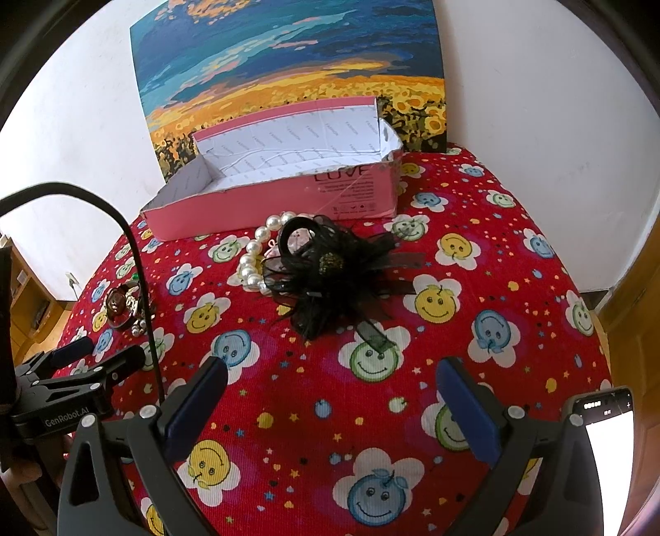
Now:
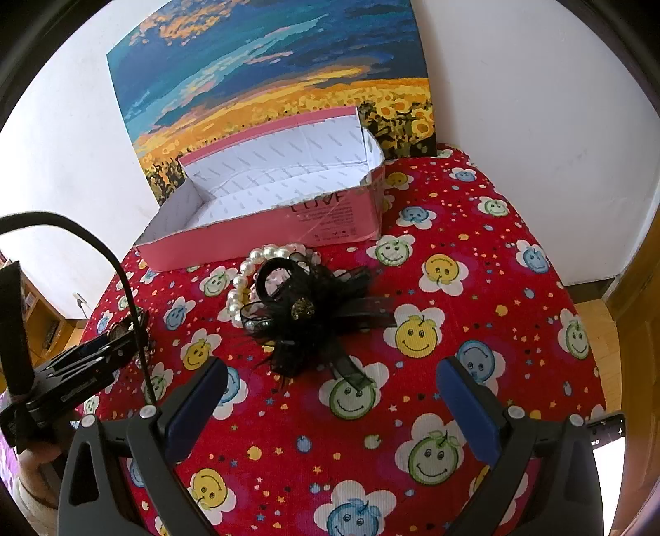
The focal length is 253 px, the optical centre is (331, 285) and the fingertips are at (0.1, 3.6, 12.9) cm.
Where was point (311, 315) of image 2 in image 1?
[340, 269]
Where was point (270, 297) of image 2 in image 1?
[292, 255]
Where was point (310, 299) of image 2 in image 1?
[339, 254]
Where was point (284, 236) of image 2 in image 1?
[302, 206]
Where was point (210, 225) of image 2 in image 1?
[228, 190]
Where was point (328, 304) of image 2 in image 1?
[356, 261]
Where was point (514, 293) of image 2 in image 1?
[524, 272]
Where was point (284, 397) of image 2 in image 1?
[300, 360]
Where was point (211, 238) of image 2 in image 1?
[226, 205]
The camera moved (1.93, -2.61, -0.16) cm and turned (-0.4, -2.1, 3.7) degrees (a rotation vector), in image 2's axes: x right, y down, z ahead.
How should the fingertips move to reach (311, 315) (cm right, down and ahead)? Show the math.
Same point in image 1: (340, 269)
Lens distortion: small
Without the rotation = (340, 269) rotated by (0.4, 2.1, -3.7) degrees = (348, 266)
Parallax in y = 266 − 315 = -49 px
Pixels from centre = 266 − 285 = -19 px
Depth = (focal length × move down − pixels from centre × move ahead) / parallax = (253 × (-2.61) − (-19) × (-0.16)) / (-49) = (-660.33 − 3.04) / (-49) = -663.37 / (-49) = 13.5 cm
Right of the camera = (x − centre x) × depth / focal length = (311 − 331) × 13.5 / 253 = -1.1 cm
Down from the camera = (y − centre y) × depth / focal length = (315 − 285) × 13.5 / 253 = 1.6 cm
Offset = (right, down, depth) − fingertips = (-1.1, 1.6, 13.5) − (0.1, 3.6, 12.9) = (-1.2, -2.0, 0.6) cm
Would the fingertips close on that exact spot? no
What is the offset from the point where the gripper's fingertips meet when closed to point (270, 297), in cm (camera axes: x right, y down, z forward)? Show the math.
Same point in image 1: (292, 255)
Lens distortion: small
Without the rotation = (292, 255) rotated by (0.4, 2.1, -3.7) degrees = (300, 256)
Parallax in y = 256 − 297 = -41 px
Pixels from centre = 256 − 285 = -29 px
Depth = (focal length × move down − pixels from centre × move ahead) / parallax = (253 × (-2.61) − (-29) × (-0.16)) / (-41) = (-660.33 − 4.64) / (-41) = -664.97 / (-41) = 16.2 cm
Right of the camera = (x − centre x) × depth / focal length = (270 − 331) × 16.2 / 253 = -3.9 cm
Down from the camera = (y − centre y) × depth / focal length = (297 − 285) × 16.2 / 253 = 0.8 cm
Offset = (right, down, depth) − fingertips = (-3.9, 0.8, 16.2) − (0.1, 3.6, 12.9) = (-4.0, -2.8, 3.3) cm
Would the fingertips close on that exact spot? no
